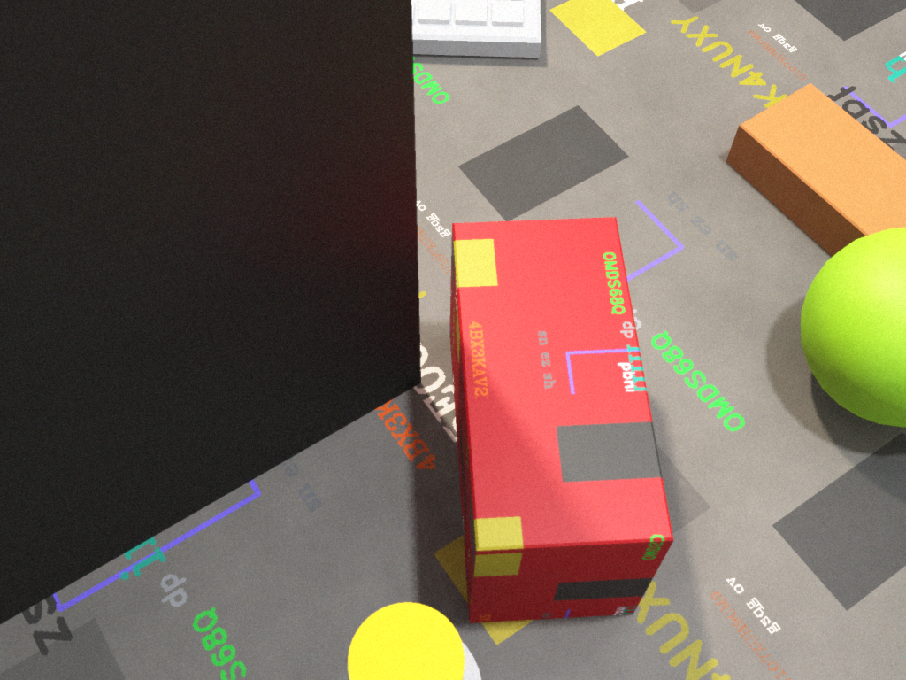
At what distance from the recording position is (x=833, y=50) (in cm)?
55.2

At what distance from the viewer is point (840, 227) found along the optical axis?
1.527 feet

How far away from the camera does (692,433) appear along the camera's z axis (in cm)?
43.2

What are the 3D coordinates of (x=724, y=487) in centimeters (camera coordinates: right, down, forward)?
(11.0, 6.0, 41.9)

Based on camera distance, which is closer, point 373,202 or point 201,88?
point 201,88

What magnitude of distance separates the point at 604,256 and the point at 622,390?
56 millimetres

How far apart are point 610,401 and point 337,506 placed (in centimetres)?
12.6

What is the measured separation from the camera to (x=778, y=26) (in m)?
0.56

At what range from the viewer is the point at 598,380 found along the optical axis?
0.35 meters

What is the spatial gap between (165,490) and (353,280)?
110 millimetres

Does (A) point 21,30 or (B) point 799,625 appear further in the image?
(B) point 799,625

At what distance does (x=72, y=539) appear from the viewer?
0.37 meters

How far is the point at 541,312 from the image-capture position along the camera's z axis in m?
0.37

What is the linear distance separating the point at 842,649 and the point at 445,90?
320 mm

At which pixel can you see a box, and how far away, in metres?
(822, 169), 0.473 metres

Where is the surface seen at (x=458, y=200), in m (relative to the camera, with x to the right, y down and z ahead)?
(0.003, -0.067, 0.495)

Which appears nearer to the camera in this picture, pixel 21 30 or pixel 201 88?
pixel 21 30

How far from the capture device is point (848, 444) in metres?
0.43
